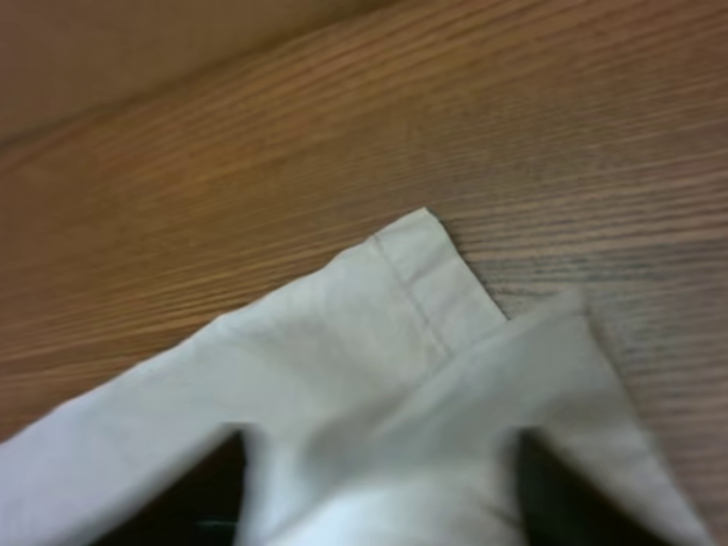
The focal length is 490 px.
### Tell me the distance from the viewpoint to the surface at (153, 442). (Unit: centimetres)
25.7 cm.

### For this image, determine the depth of the surface at (135, 193). (Unit: centimetres)
30.5 cm.

### Where along the depth axis is the surface at (182, 119), counting from the camera? (Unit: centimetres)
30.5 cm.

